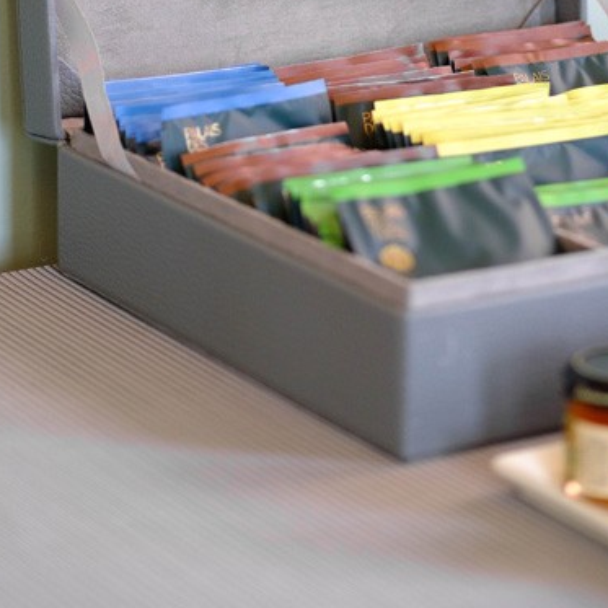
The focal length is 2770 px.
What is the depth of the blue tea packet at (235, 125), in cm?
125.6
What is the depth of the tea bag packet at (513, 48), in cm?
139.7
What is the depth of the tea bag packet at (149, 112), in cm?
126.1
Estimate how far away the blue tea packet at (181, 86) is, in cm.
130.3
